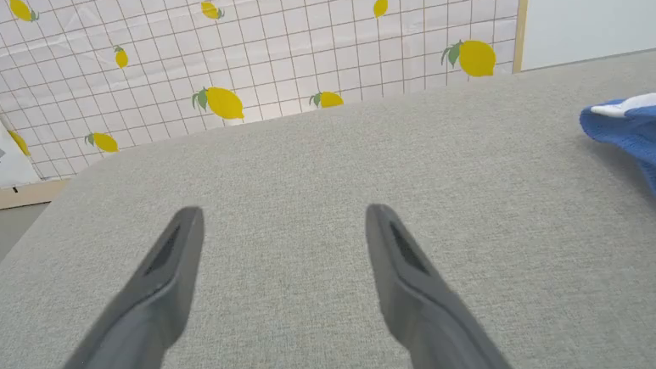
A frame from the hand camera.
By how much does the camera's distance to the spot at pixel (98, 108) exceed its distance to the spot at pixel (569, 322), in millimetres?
732 millimetres
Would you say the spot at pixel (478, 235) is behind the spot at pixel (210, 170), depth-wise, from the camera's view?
No
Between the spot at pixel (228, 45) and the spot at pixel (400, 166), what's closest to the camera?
The spot at pixel (400, 166)
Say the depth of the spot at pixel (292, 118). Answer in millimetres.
485 millimetres
